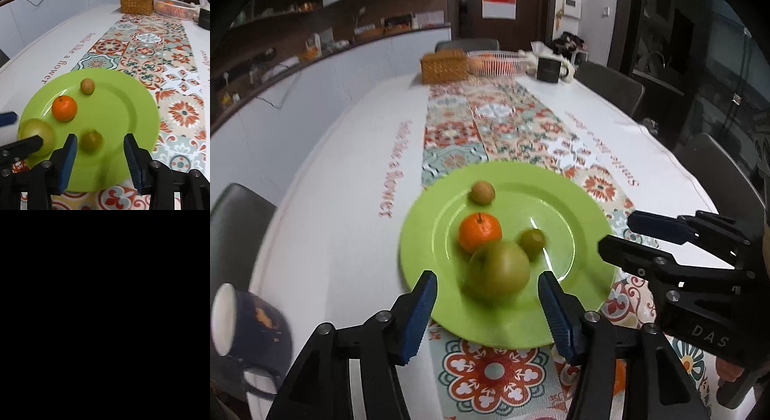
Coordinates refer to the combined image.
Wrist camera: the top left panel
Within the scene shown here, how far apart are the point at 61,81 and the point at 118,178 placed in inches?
7.95

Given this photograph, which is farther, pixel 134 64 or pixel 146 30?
pixel 146 30

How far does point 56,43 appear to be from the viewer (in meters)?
0.44

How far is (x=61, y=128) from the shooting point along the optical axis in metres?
0.21

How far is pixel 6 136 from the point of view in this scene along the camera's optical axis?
0.21 metres

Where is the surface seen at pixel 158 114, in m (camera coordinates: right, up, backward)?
(0.077, -0.013, -0.194)

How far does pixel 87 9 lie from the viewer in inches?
30.24

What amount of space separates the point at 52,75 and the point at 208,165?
0.36 meters

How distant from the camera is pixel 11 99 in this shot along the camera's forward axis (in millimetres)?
277

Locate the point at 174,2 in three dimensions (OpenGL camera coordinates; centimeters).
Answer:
(44.8, 63.8, -63.2)

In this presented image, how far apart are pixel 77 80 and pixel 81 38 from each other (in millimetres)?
247

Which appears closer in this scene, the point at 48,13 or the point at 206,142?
the point at 206,142

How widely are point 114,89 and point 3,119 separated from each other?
0.601ft

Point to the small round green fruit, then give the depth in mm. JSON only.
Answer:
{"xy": [91, 140], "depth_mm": 170}

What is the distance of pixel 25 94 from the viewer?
0.28m

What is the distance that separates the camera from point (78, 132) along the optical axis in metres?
0.21

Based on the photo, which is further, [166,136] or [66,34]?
[66,34]

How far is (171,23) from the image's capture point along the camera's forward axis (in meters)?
0.50
